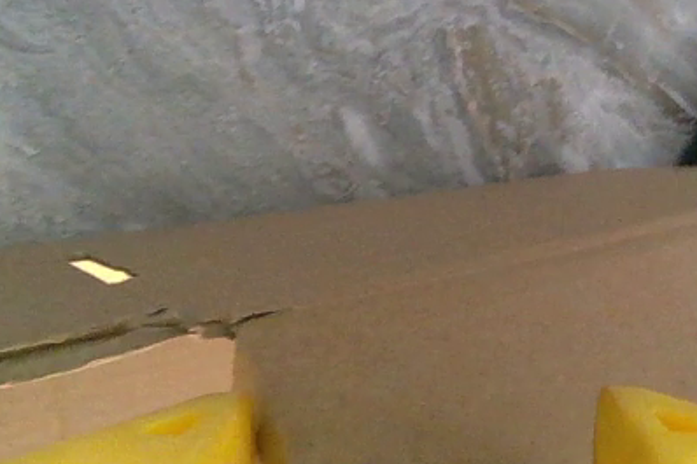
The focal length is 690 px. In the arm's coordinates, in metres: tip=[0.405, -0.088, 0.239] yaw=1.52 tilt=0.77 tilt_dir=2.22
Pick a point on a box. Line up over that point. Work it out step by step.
Box: at (426, 344)
Going straight down, the gripper lands at: (389, 411)
Offset right in the image ≈ 0.013 m
Offset up in the image ≈ 0.007 m
Image right, in the arm's axes = (cos(yaw), sin(yaw)) = (cos(1.52), sin(1.52)) = (0.051, 0.999)
Image up, in the arm's axes = (-sin(yaw), cos(yaw)) = (-0.999, 0.051)
Move = offset right × image right + offset up × image up = 0.013 × (0.051, 0.999) + 0.007 × (-0.999, 0.051) = (-0.006, 0.013) m
Target = tip + move = (0.405, -0.088) + (-0.006, 0.013) = (0.399, -0.075) m
Length of the move = √((-0.006)² + 0.013²) = 0.014 m
Lined up before the move (within 0.02 m)? 0.014 < 0.02, so yes
